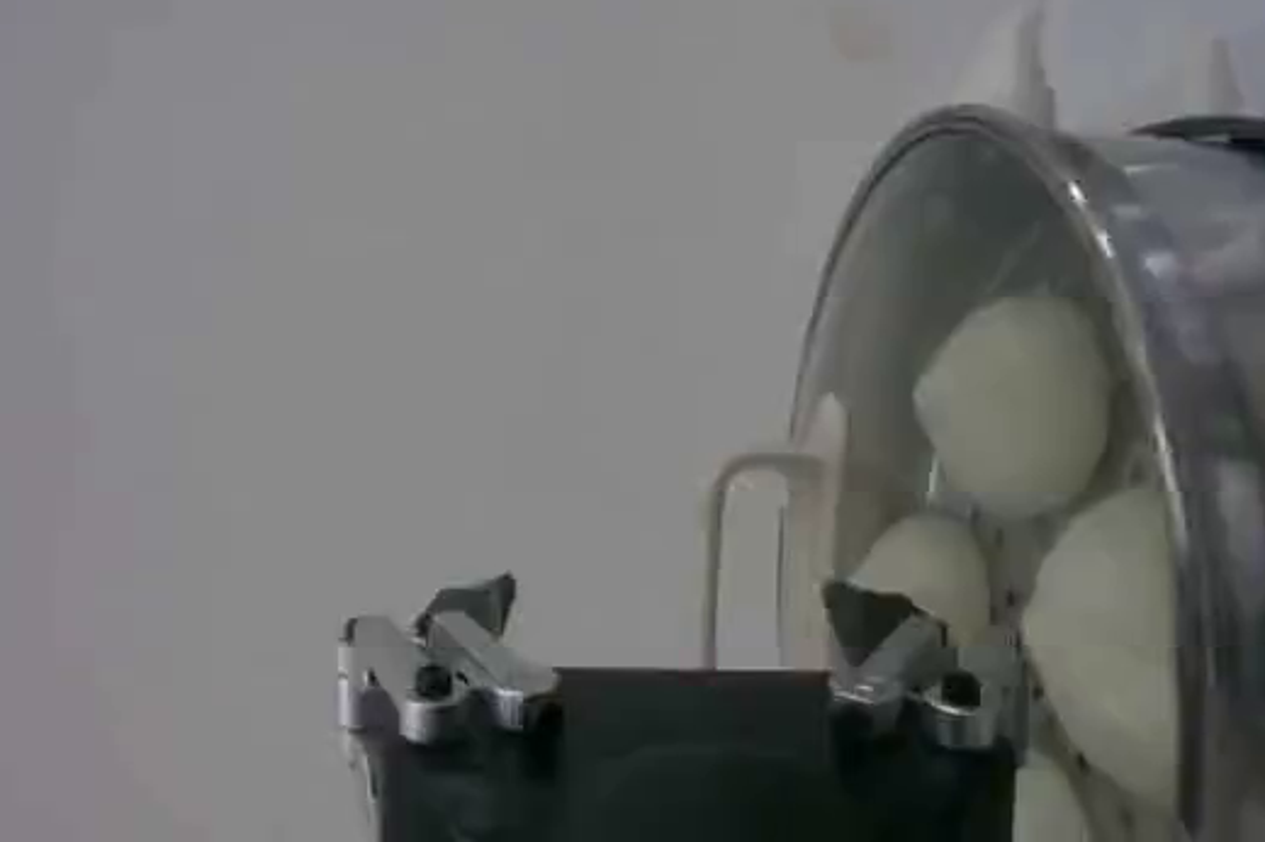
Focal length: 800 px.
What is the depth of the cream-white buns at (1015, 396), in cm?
27.9
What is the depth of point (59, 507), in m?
0.574
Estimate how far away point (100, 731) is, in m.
0.578
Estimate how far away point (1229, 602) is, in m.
0.121
